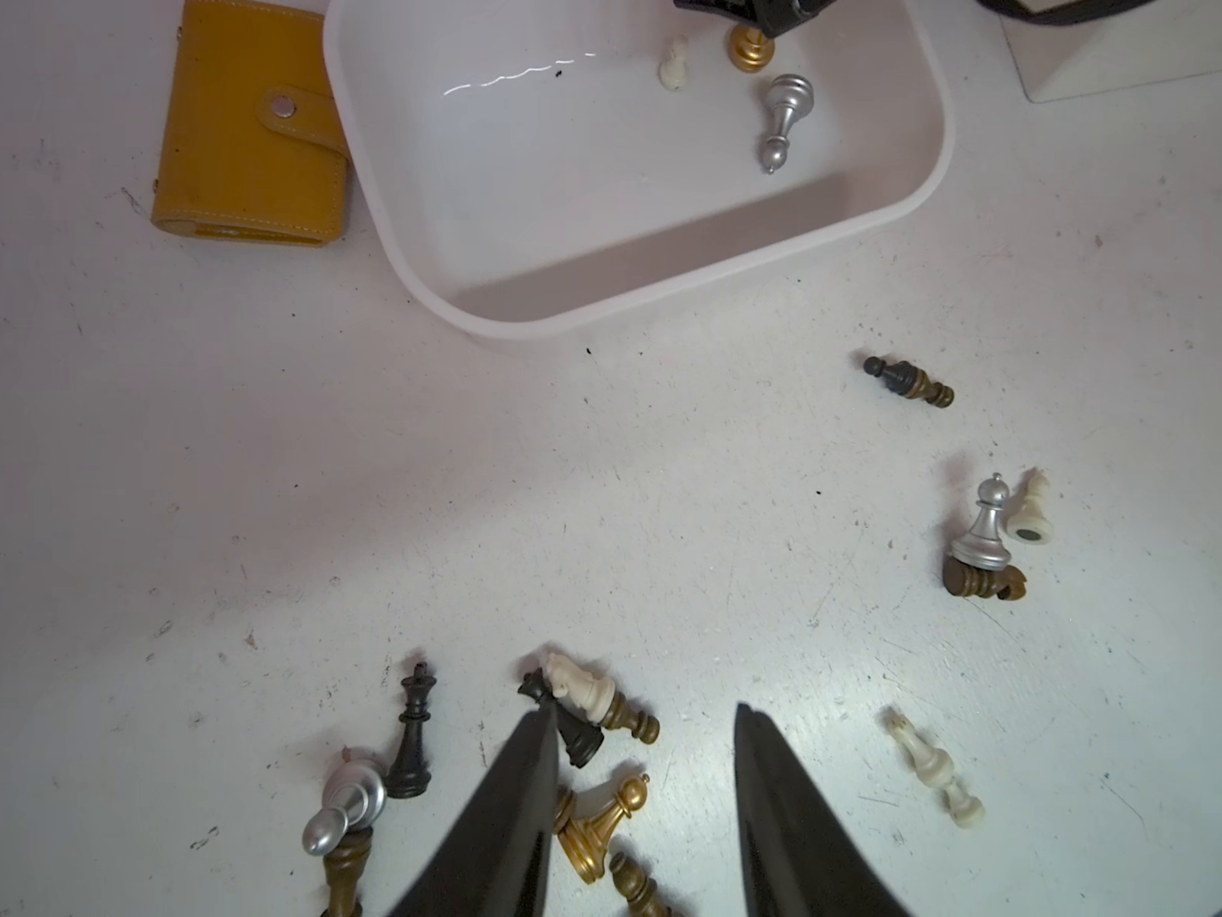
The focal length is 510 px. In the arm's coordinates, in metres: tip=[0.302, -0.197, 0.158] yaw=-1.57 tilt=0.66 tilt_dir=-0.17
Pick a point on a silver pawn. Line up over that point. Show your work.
Silver pawn: at (782, 119)
Spot straight below the gripper: (600, 625)
Error right in the image ≈ 0.095 m
Error up in the image ≈ 0.247 m
Image right, in the arm's axes = (cos(yaw), sin(yaw)) = (cos(-1.57), sin(-1.57)) = (0.001, -1.000)
Image up, in the arm's axes = (-sin(yaw), cos(yaw)) = (1.000, 0.001)
Move = error right × image right + error up × image up = 0.095 × (0.001, -1.000) + 0.247 × (1.000, 0.001) = (0.247, -0.095) m
Goal = tip + move = (0.302, -0.197) + (0.247, -0.095) = (0.549, -0.292) m
Distance to move = √(0.247² + (-0.095)²) = 0.265 m
Lined up before the move (within 0.02 m)? 0.265 ≥ 0.02, so no
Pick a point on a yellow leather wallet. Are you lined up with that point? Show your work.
Yellow leather wallet: at (246, 119)
Spot straight below the gripper: (600, 625)
Error right in the image ≈ -0.164 m
Error up in the image ≈ 0.213 m
Image right, in the arm's axes = (cos(yaw), sin(yaw)) = (cos(-1.57), sin(-1.57)) = (0.001, -1.000)
Image up, in the arm's axes = (-sin(yaw), cos(yaw)) = (1.000, 0.001)
Move = error right × image right + error up × image up = -0.164 × (0.001, -1.000) + 0.213 × (1.000, 0.001) = (0.213, 0.164) m
Goal = tip + move = (0.302, -0.197) + (0.213, 0.164) = (0.515, -0.033) m
Distance to move = √(0.213² + 0.164²) = 0.269 m
Lined up (within 0.02 m)? 0.269 ≥ 0.02, so no
